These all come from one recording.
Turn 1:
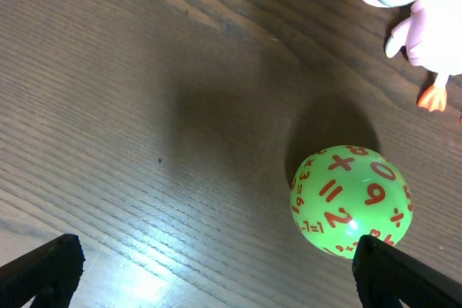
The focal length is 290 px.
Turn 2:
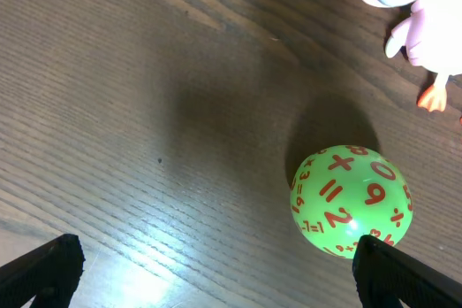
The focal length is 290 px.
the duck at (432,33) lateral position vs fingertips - right 13.7 cm
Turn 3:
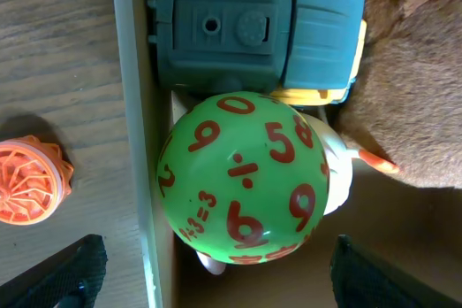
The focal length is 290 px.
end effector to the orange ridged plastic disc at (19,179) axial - 6.7 cm
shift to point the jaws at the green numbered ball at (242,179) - right 1.0 cm; up 2.4 cm
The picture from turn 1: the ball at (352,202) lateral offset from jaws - right 7.1 cm
